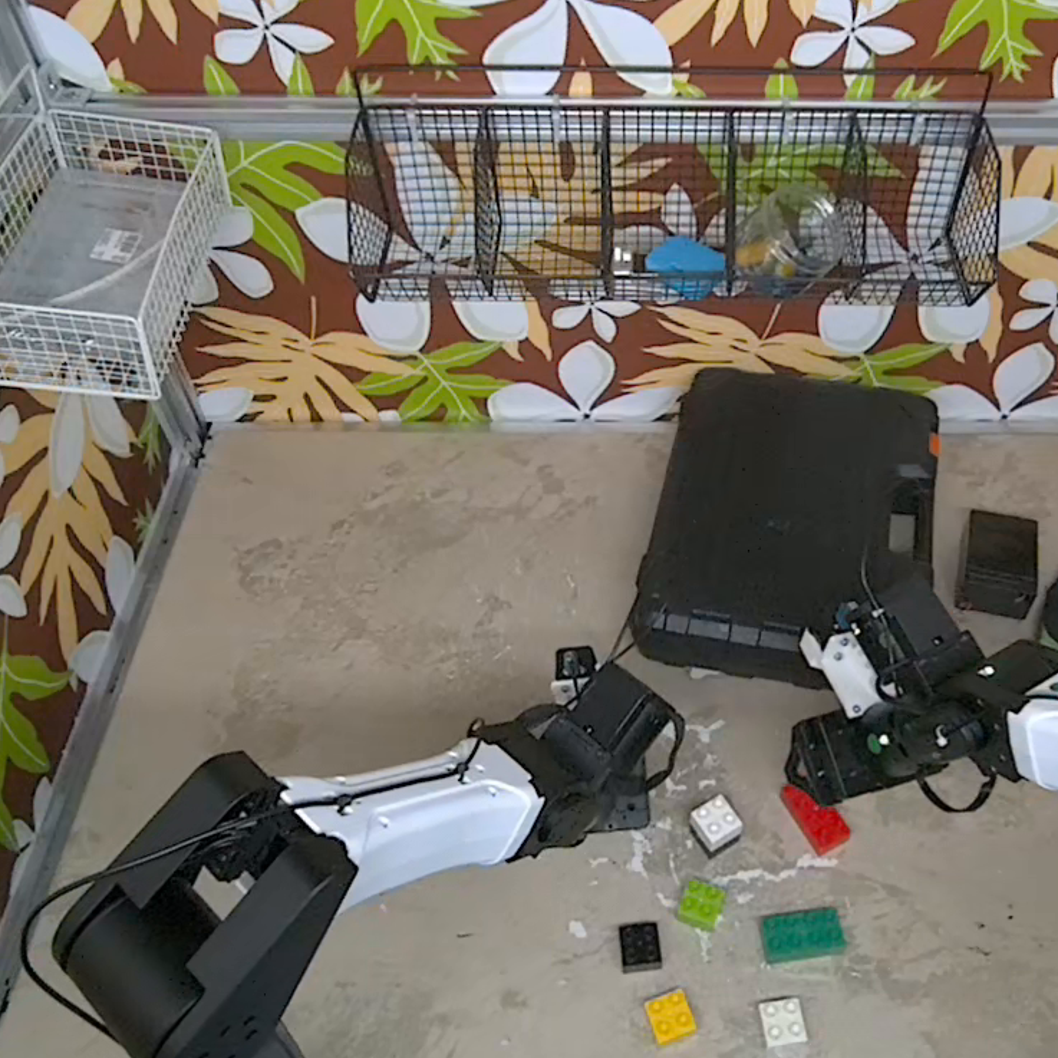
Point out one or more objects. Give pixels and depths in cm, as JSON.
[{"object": "dark green lego brick", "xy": [797, 933], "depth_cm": 85.5}, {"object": "black plastic tool case", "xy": [788, 506], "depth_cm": 106.6}, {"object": "small black box", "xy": [999, 576], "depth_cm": 104.6}, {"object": "blue object in basket", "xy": [688, 269], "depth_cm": 94.9}, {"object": "white wire basket", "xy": [78, 253], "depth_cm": 87.3}, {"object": "yellow lego brick", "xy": [671, 1017], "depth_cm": 81.2}]
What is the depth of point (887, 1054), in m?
0.813
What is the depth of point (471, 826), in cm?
58.7
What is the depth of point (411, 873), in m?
0.560
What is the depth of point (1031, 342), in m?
1.173
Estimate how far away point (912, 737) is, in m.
0.733
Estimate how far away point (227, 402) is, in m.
1.237
